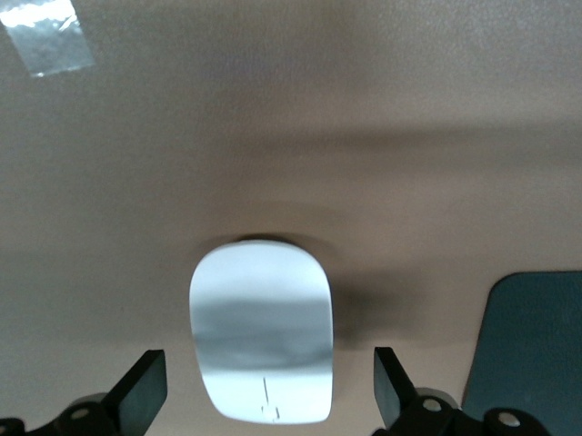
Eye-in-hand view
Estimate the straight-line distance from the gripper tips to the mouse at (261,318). 2.8 centimetres.
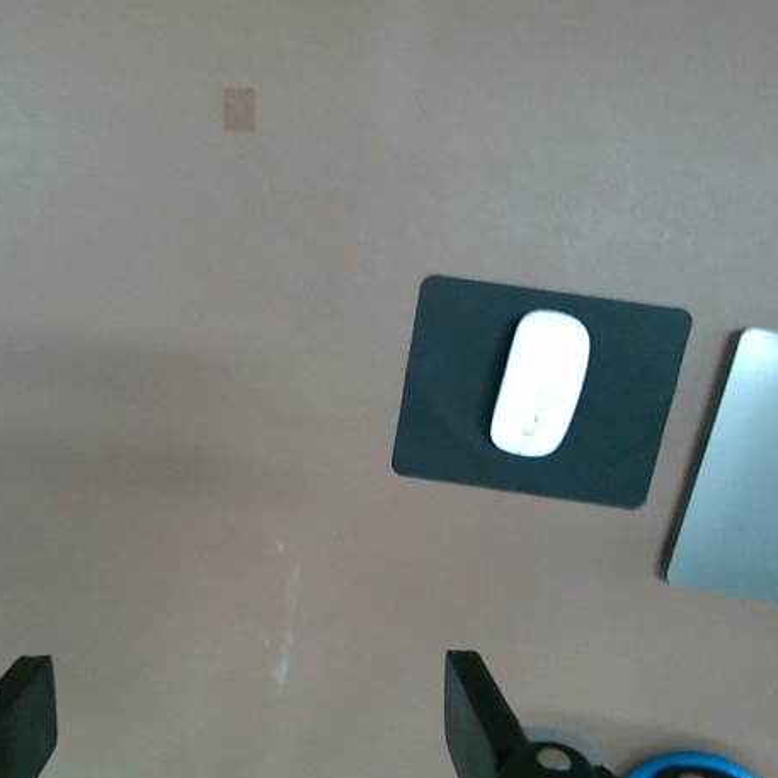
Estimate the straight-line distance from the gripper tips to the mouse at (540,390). 39.4 centimetres.
